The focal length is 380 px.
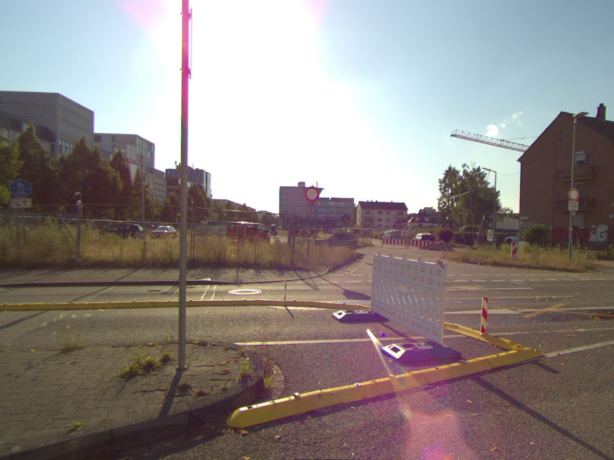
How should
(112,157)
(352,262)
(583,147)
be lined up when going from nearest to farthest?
(352,262) → (583,147) → (112,157)

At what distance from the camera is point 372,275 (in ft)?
20.8

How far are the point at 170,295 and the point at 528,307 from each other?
7300 millimetres

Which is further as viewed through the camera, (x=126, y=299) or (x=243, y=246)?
(x=243, y=246)

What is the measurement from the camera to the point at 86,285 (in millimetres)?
9347

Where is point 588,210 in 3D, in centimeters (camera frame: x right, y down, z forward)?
(2564, -174, 3270)

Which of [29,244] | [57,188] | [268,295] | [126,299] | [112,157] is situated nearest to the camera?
[126,299]

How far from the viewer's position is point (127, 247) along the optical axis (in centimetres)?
1341

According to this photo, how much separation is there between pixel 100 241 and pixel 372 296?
1297 centimetres

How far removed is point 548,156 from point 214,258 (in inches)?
1452

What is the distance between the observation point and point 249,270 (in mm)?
12222

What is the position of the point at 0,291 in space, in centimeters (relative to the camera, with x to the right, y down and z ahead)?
(-627, 122, 820)

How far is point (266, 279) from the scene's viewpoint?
1093 centimetres

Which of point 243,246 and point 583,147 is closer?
point 243,246

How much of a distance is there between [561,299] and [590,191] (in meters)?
32.0

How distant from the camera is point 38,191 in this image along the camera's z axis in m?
45.1

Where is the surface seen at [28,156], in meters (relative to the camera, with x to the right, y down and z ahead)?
(-30.22, -7.71, 43.50)

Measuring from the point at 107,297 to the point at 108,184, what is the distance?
178ft

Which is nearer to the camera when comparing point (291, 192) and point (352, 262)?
point (291, 192)

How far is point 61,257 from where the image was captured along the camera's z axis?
494 inches

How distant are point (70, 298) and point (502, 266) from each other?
1663 cm

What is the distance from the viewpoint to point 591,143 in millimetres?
32087

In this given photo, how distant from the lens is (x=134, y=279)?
10132 mm
